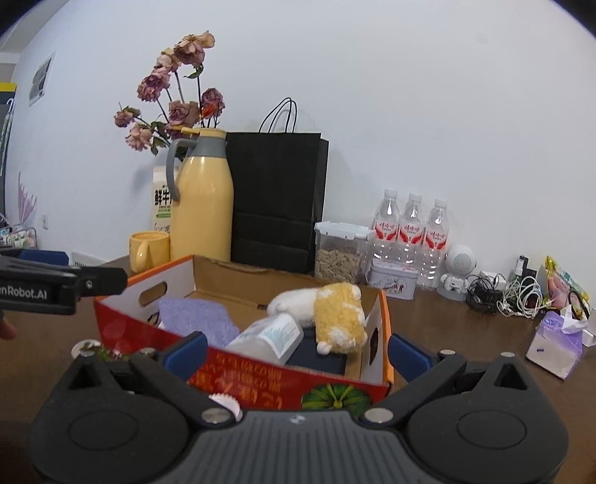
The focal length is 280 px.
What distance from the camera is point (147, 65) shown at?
70.3 centimetres

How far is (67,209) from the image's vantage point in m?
1.003

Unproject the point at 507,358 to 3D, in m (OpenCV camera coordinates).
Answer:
(0.073, 0.031, 0.073)

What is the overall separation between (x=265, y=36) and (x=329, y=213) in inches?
22.48

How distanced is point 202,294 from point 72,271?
35.4 cm

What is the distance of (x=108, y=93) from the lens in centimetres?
77.7

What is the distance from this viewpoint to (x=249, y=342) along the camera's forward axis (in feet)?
0.829

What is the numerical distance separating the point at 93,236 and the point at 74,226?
19.5 centimetres

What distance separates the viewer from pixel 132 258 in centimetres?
52.0

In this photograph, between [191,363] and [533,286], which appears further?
[533,286]

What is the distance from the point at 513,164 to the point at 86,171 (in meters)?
1.555

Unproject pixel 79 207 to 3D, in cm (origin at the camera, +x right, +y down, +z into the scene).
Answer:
(-101.7, -28.8, 96.4)

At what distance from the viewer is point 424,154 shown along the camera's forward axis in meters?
0.586

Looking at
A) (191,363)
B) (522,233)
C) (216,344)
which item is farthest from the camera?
(522,233)

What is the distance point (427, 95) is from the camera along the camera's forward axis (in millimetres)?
538

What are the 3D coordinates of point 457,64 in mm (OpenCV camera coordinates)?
(412, -533, 479)

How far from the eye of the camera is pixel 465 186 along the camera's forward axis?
0.578 meters

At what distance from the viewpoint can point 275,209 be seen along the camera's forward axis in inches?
24.19

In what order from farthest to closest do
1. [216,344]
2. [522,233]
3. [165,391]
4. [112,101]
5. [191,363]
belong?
[112,101]
[522,233]
[216,344]
[191,363]
[165,391]

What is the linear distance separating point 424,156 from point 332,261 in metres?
0.352

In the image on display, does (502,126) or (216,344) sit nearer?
(216,344)

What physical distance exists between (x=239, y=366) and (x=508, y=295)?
66.0cm
